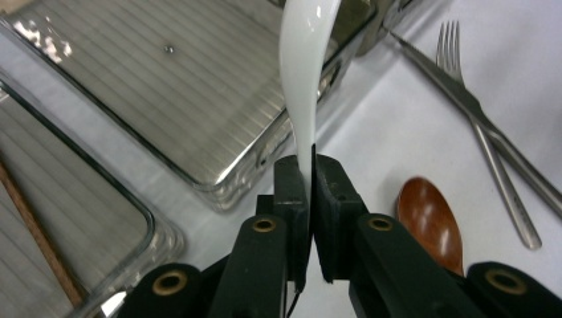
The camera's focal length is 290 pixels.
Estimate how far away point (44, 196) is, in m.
0.191
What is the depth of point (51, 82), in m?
0.221
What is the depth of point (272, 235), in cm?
6.8
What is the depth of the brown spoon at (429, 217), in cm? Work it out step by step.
Actual span: about 5.9 cm
Edge pixels: (403, 187), (461, 254)
Span in the image = sqrt((461 - 403)^2 + (254 - 187)^2) = 89 px
Distance from the camera = focal length * actual span / span in the image = 290 * 5.9 / 89 = 19.2 cm
